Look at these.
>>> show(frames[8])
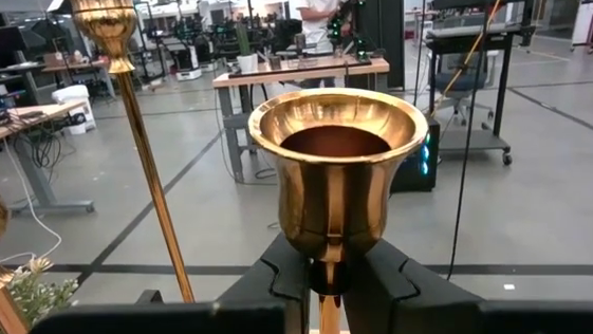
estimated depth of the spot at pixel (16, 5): 5.1 m
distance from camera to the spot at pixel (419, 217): 2.2 m
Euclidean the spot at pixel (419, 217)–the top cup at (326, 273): 2.3 m
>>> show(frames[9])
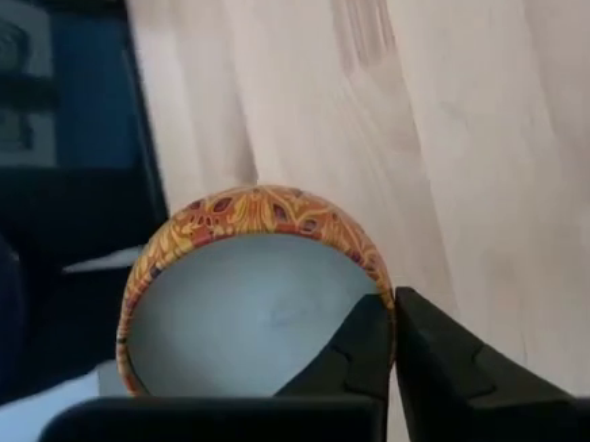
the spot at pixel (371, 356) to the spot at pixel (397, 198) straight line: 0.1 m
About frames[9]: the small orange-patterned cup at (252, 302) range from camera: 0.1 m
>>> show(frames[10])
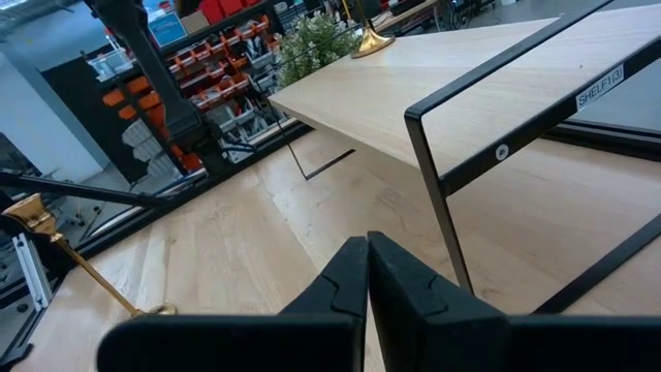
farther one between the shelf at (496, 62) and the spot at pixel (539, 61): the spot at pixel (539, 61)
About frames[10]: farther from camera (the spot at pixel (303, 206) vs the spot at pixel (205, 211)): the spot at pixel (205, 211)
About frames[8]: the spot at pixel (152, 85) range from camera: 6.0 m
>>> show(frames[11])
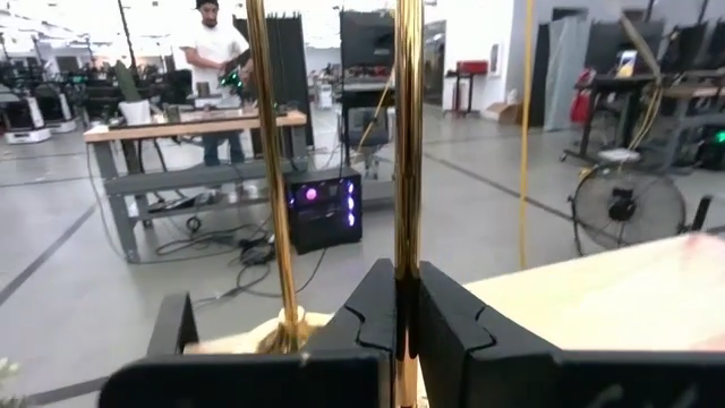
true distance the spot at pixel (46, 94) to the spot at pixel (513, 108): 7.3 m
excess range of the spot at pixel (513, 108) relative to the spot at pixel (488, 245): 4.0 m
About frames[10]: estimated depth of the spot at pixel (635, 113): 0.3 m
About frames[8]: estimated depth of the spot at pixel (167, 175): 3.1 m
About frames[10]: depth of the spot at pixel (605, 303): 0.2 m
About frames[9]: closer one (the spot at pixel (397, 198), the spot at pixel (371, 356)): the spot at pixel (371, 356)
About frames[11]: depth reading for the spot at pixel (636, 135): 4.0 m
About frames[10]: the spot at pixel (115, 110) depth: 2.7 m
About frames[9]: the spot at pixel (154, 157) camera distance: 0.3 m
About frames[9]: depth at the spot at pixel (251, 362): 0.1 m
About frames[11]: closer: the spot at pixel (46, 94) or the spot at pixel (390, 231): the spot at pixel (390, 231)
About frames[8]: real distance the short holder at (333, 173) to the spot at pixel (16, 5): 7.1 m
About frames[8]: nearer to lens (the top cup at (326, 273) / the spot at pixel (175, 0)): the top cup at (326, 273)
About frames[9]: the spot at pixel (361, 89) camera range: 0.2 m
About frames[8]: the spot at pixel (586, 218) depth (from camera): 2.0 m
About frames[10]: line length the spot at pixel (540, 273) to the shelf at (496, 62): 0.2 m
